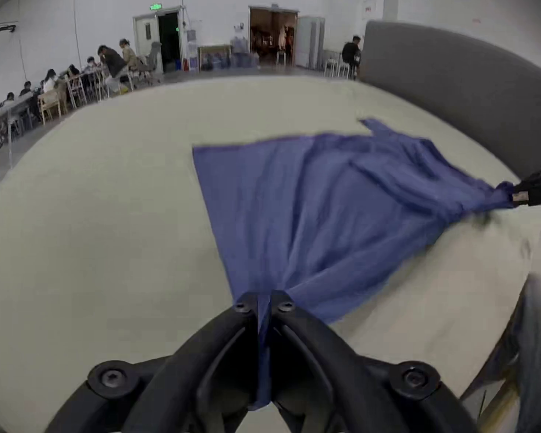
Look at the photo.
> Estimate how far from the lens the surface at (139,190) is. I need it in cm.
29.2 cm
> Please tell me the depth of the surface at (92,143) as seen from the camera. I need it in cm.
43.0 cm
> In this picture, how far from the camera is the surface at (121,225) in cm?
23.8 cm
